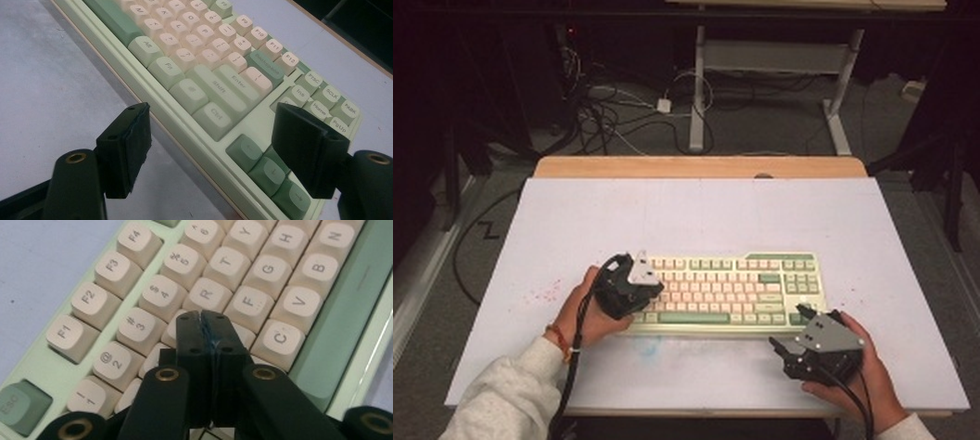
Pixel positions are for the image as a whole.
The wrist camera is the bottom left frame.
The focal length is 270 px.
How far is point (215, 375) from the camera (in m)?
0.085
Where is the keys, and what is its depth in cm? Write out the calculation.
Position in the image: (205, 296)
Edge pixels: (192, 290), (222, 308)
Span in pixels = √((222 − 192)² + (308 − 290)²) = 35 px
Physical span ≈ 1.6 cm
Depth = focal length × physical span ÷ span in pixels = 270 × 1.6 ÷ 35 = 12.3 cm
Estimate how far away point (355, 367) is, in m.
0.109
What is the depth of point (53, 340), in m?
0.119
